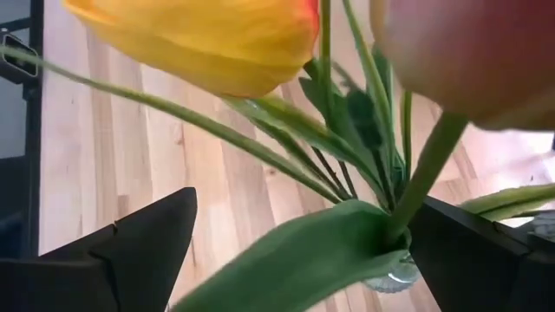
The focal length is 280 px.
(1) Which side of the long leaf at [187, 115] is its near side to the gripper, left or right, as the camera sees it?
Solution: Right
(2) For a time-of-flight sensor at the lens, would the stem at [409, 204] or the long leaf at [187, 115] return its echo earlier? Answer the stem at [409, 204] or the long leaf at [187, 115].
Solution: The stem
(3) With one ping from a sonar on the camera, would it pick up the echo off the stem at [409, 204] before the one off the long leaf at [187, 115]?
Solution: Yes
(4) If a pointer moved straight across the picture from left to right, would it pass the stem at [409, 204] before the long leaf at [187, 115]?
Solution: No
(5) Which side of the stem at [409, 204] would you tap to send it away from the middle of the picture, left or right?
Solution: Left
